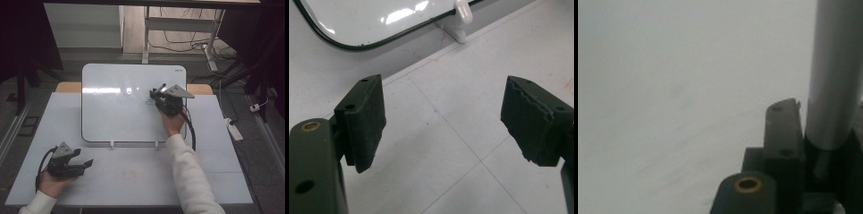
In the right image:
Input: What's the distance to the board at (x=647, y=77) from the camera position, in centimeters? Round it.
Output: About 21 cm.
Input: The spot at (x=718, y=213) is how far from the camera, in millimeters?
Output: About 65 mm.
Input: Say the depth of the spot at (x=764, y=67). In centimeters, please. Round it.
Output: About 18 cm.
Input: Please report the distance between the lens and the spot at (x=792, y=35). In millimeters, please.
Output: About 184 mm.
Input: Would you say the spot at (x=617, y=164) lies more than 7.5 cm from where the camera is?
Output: Yes.
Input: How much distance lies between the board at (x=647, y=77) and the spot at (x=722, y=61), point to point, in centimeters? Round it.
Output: About 4 cm.
